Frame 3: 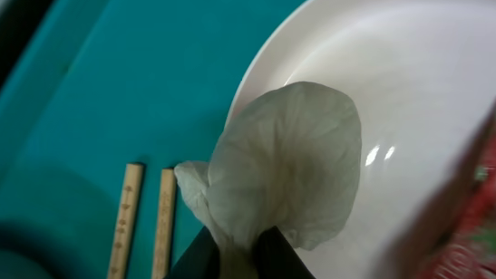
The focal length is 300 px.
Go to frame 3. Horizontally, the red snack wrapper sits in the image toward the right.
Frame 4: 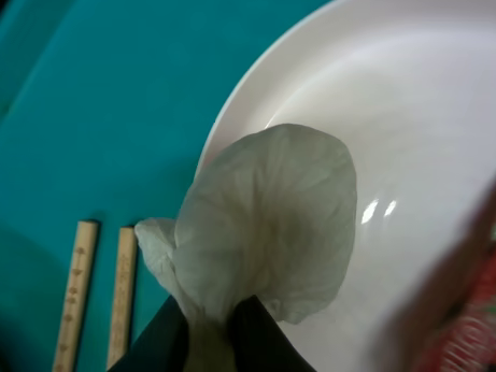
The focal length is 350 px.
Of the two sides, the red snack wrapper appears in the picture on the right.
